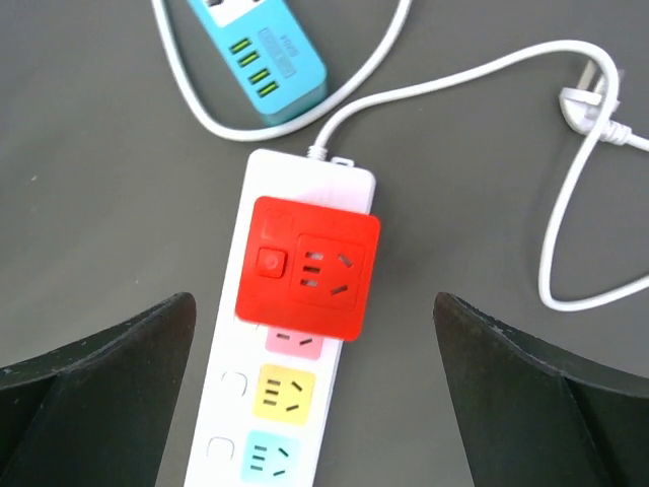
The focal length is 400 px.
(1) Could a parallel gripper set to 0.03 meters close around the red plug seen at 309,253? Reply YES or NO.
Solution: NO
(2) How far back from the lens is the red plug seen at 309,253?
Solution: 0.182 meters
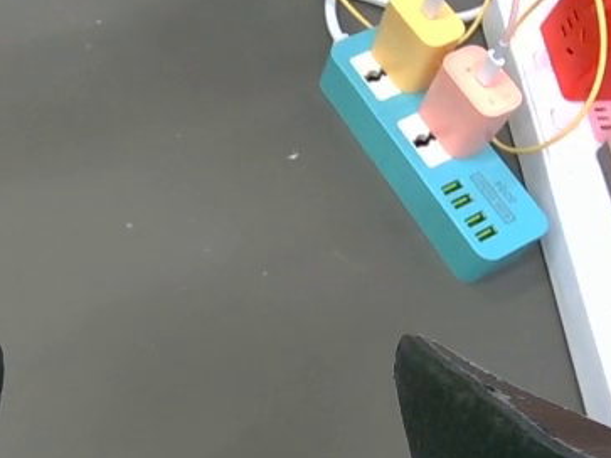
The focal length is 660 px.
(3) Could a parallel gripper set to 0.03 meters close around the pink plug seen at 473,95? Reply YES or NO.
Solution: NO
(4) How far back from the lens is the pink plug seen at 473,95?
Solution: 0.332 meters
